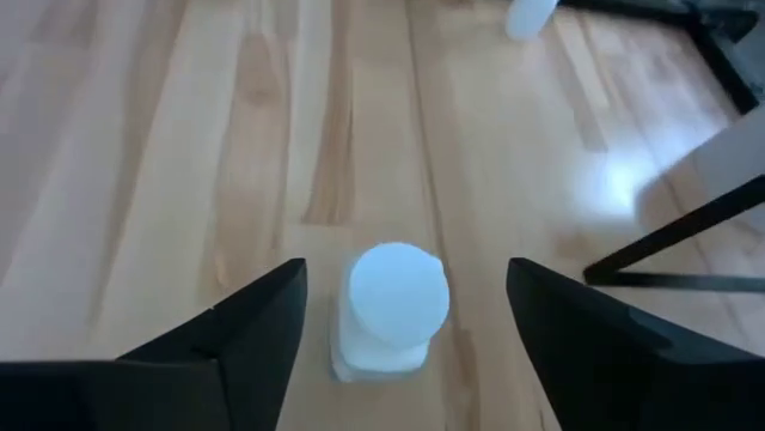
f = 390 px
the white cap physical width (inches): 1.6
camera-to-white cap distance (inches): 5.8
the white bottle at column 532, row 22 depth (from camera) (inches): 14.8
